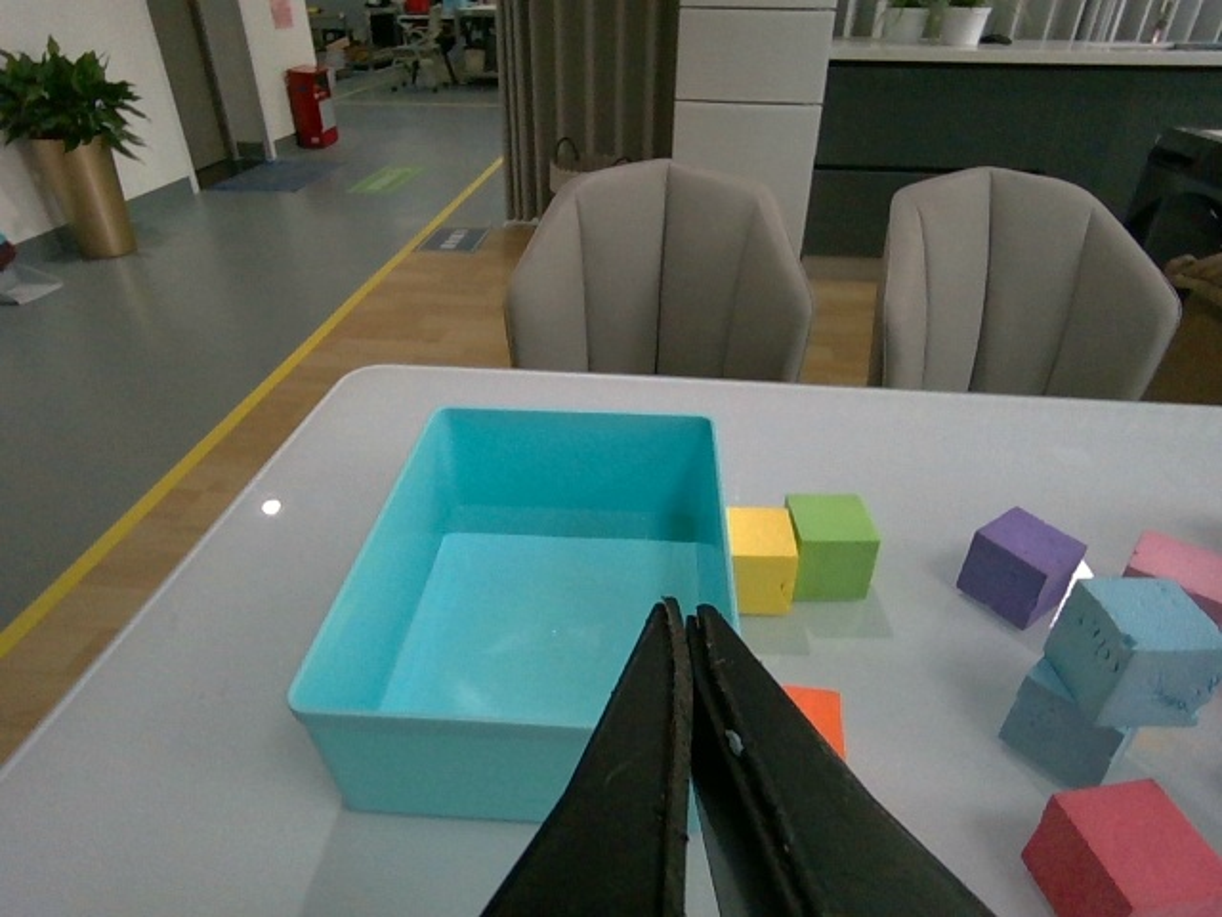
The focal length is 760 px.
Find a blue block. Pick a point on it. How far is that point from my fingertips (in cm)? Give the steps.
Where the fingertips would meet: at (676, 629), depth ~ 10.2 cm
Blue block: at (1135, 648), depth ~ 39.7 cm
Ahead = object depth - fingertip depth = 39.7 - 10.2 = 29.5 cm
Right of the fingertips ~ 26.8 cm
Down from the fingertips ~ 7.3 cm
Straight-line distance = sqrt(ahead**2 + right**2 + down**2) = sqrt(29.5**2 + 26.8**2 + 7.3**2) = 40.5 cm
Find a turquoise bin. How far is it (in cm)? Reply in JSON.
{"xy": [527, 539], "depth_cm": 66.8}
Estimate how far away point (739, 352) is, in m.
1.021
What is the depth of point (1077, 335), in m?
1.021
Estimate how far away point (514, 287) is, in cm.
101.6
